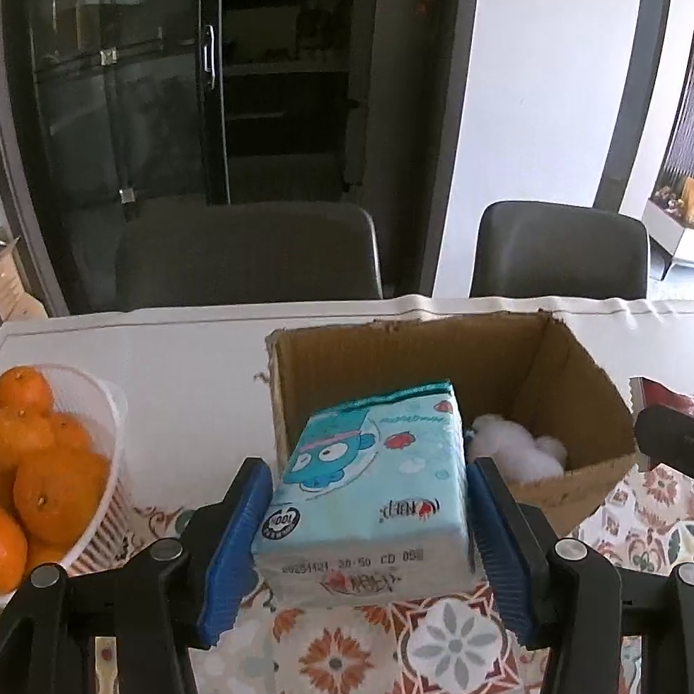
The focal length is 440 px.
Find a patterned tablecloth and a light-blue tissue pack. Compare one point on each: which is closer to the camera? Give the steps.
Patterned tablecloth: pixel (443, 646), depth ≈ 27.8 cm
Light-blue tissue pack: pixel (373, 483), depth ≈ 10.2 cm
Depths: 10.2 < 27.8
Answer: light-blue tissue pack
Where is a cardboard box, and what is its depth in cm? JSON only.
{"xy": [583, 370], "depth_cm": 30.9}
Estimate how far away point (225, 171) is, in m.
1.28
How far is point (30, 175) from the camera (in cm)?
110.2
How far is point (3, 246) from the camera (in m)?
1.11
